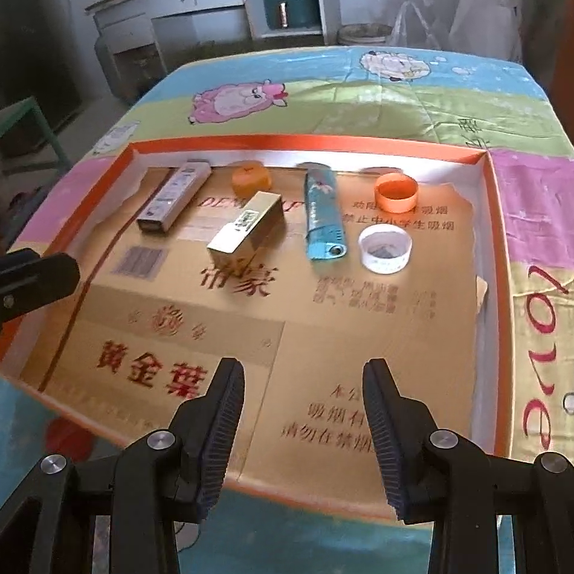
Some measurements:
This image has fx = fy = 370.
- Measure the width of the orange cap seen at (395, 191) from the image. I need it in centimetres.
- about 3.0 cm
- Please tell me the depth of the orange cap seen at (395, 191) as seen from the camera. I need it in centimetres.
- about 24.6 cm
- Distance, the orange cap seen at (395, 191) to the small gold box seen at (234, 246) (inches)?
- about 4.6 in
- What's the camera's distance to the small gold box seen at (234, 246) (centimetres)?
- about 20.8 cm
